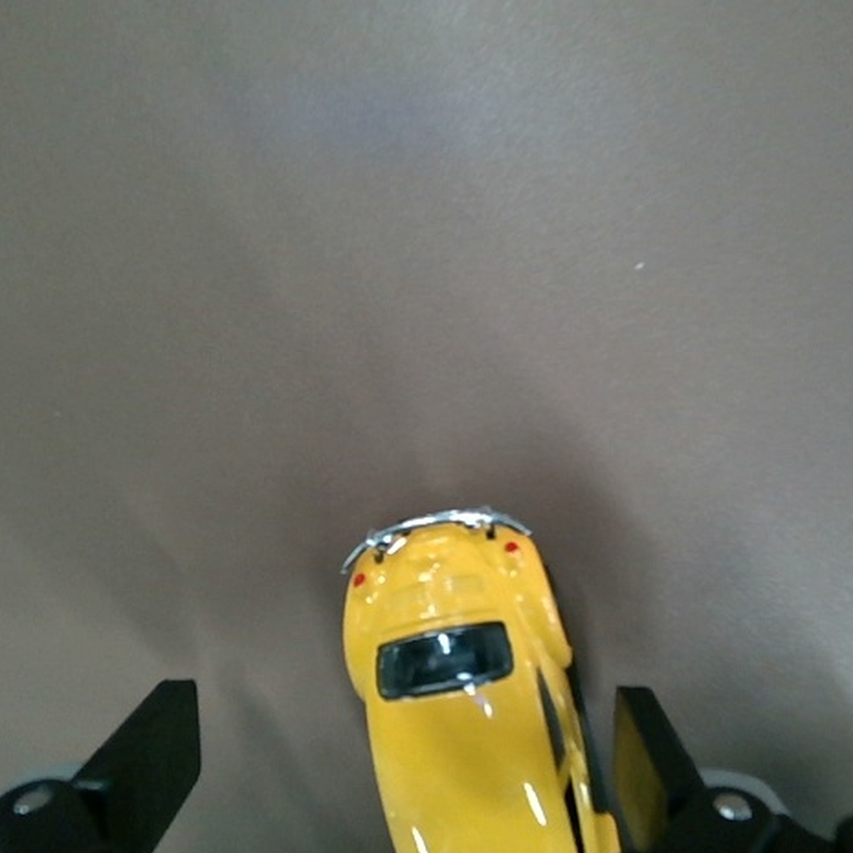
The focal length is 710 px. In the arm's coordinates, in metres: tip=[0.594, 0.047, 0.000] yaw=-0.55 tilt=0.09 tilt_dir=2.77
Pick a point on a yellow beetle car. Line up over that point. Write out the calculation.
Yellow beetle car: pixel (457, 646)
Going straight down, the gripper lands at: (412, 701)
Error right in the picture ≈ 0.014 m
Error up in the picture ≈ 0.024 m
Picture right, in the arm's axes = (cos(yaw), sin(yaw)) = (cos(-0.55), sin(-0.55)) = (0.853, -0.523)
Picture up, in the arm's axes = (-sin(yaw), cos(yaw)) = (0.523, 0.853)
Move = error right × picture right + error up × picture up = 0.014 × (0.853, -0.523) + 0.024 × (0.523, 0.853) = (0.024, 0.013) m
New position = tip + move = (0.594, 0.047) + (0.024, 0.013) = (0.618, 0.060) m
Distance to move = √(0.024² + 0.013²) = 0.027 m
Lined up before moving (within 0.02 m)? 0.027 ≥ 0.02, so no
